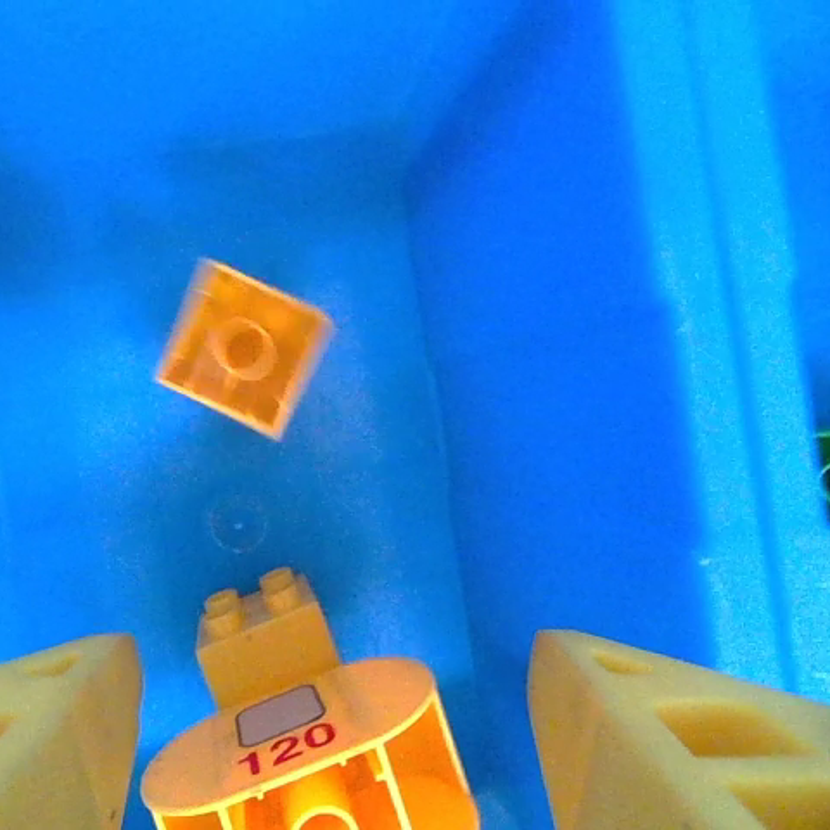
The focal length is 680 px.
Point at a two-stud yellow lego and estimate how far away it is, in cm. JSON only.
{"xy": [263, 632], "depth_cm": 16.3}
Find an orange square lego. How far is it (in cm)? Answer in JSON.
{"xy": [241, 346], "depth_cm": 16.8}
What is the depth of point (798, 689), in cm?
9.7
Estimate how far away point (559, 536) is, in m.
0.14
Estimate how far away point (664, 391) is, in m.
0.10
